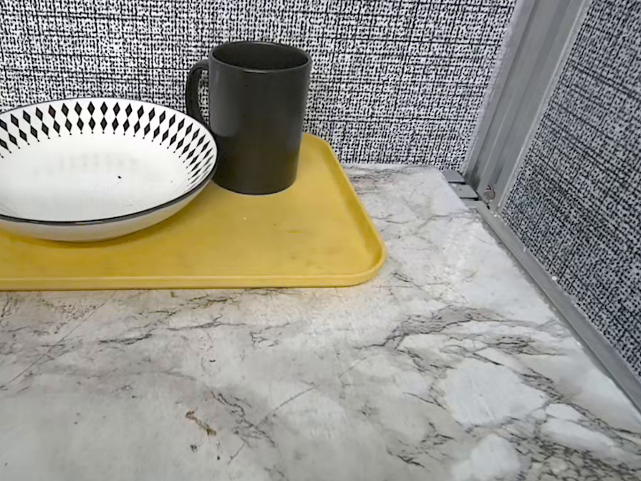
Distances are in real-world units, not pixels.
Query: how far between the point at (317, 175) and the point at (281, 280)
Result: My estimate is 6.5 inches.
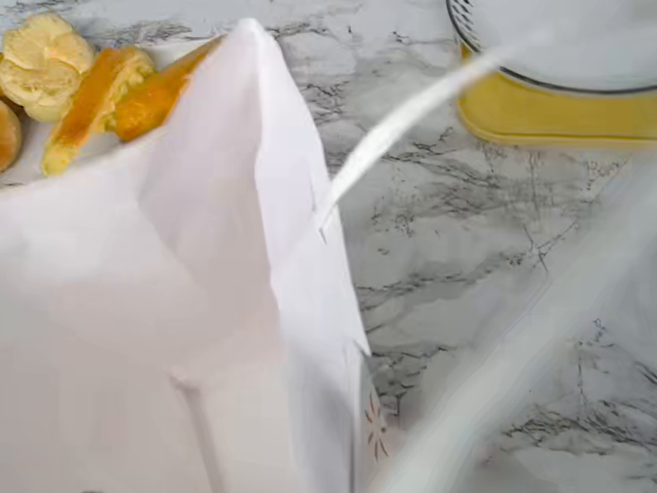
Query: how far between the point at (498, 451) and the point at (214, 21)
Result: My estimate is 18.0 inches.
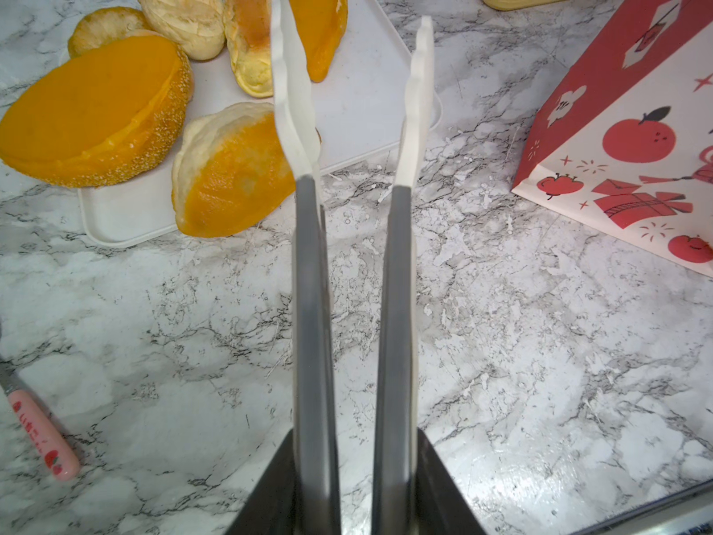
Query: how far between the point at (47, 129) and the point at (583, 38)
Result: My estimate is 23.3 inches.
